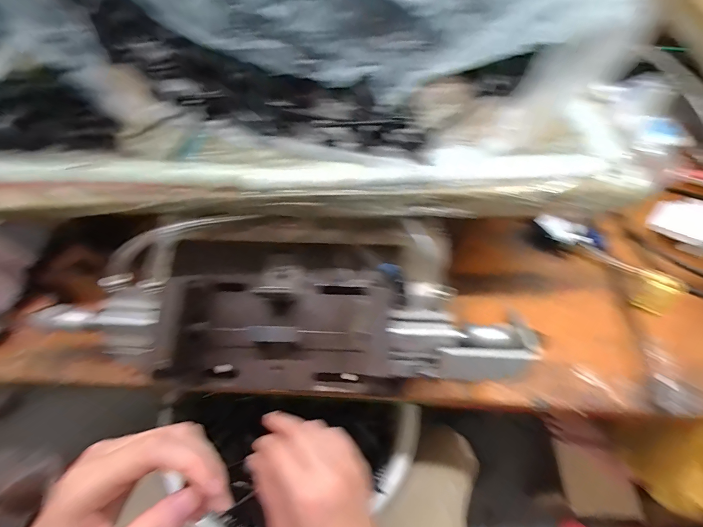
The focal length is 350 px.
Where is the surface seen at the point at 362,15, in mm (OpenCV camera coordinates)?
(9, -217, 310)

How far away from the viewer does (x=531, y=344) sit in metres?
0.297

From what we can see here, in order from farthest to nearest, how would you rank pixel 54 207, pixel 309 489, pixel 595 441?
pixel 595 441 > pixel 54 207 > pixel 309 489

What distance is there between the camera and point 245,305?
345 millimetres

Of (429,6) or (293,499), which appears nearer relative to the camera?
(293,499)

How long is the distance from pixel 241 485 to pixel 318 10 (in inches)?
20.61

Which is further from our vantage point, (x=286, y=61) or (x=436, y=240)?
(x=436, y=240)

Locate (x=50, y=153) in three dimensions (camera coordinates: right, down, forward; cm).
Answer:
(-27.2, -9.9, 32.0)

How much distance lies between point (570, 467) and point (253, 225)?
84.4 centimetres

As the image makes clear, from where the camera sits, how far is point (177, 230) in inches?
11.80

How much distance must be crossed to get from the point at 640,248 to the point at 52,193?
63.0 centimetres

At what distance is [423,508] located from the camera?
17.29 inches

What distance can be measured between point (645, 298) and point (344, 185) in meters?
0.352

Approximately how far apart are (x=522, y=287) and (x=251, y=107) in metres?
0.348

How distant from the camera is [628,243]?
447 millimetres

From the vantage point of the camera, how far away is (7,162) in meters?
0.299

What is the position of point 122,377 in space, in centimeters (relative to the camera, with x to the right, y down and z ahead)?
(-23.4, 11.6, 36.2)

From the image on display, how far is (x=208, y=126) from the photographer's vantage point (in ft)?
1.071

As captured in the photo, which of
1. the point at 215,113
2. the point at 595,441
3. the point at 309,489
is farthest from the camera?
the point at 595,441

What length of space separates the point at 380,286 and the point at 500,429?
84.0 centimetres

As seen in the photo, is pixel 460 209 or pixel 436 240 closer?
pixel 460 209

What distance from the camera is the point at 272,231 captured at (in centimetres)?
40.2

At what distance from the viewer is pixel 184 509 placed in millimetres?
194
